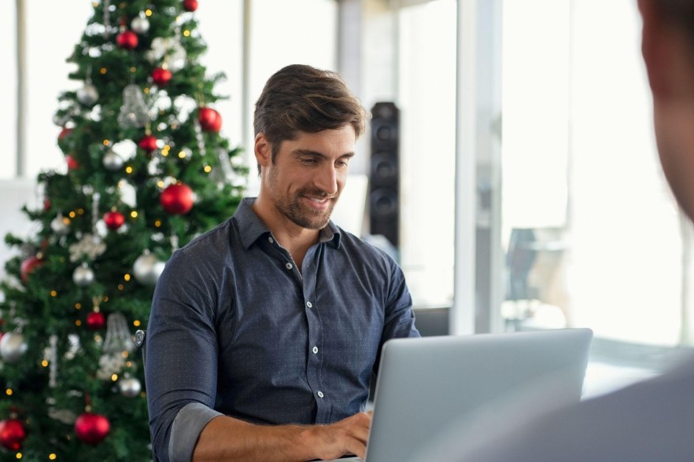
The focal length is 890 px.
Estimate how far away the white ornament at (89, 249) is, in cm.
276.4
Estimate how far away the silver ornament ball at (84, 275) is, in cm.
272.1
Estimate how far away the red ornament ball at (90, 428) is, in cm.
268.4
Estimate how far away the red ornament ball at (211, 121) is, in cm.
288.1
